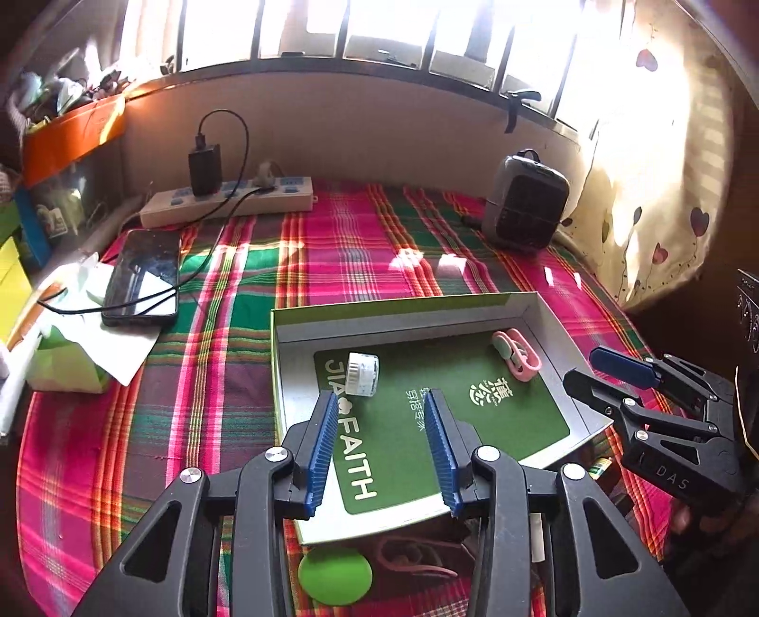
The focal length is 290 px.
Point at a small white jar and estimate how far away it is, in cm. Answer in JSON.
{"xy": [362, 373], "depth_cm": 17.8}
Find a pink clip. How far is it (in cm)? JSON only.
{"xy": [516, 356], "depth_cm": 22.3}
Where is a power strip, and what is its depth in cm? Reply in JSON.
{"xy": [227, 202], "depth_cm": 32.1}
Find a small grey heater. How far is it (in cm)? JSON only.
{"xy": [527, 203], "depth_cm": 33.3}
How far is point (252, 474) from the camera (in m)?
0.067
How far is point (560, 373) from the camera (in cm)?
23.2
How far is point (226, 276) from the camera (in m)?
0.256
